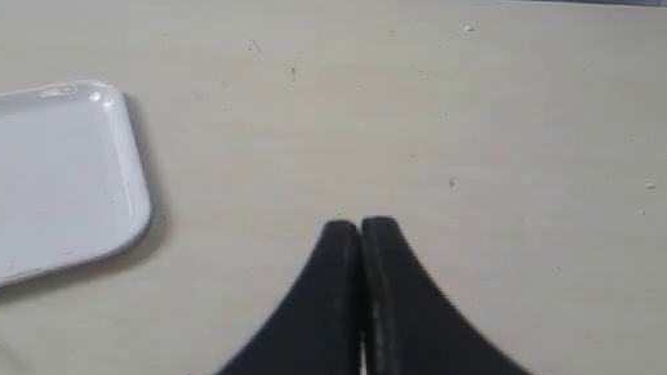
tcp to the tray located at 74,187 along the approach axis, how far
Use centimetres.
26.0 cm forward.
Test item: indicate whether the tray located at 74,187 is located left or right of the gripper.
Left, I think.
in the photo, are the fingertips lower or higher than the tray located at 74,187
In the photo, the fingertips appear lower than the tray located at 74,187.
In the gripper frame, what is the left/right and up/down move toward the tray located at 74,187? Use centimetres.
Shift 17.6 cm left and 12.2 cm down.
